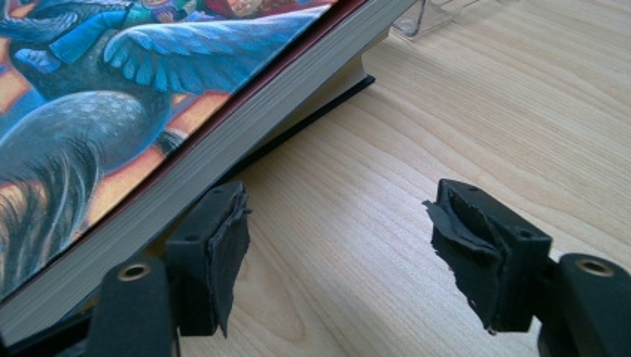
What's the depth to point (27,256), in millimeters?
Point (27,256) sits about 75 millimeters away.
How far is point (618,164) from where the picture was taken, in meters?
0.171 meters, roughly.
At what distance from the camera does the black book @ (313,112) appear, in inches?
Maybe 7.8 inches.
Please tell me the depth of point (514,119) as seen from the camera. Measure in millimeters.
Depth: 192 millimeters.
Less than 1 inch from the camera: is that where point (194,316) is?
nope
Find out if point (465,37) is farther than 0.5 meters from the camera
nope
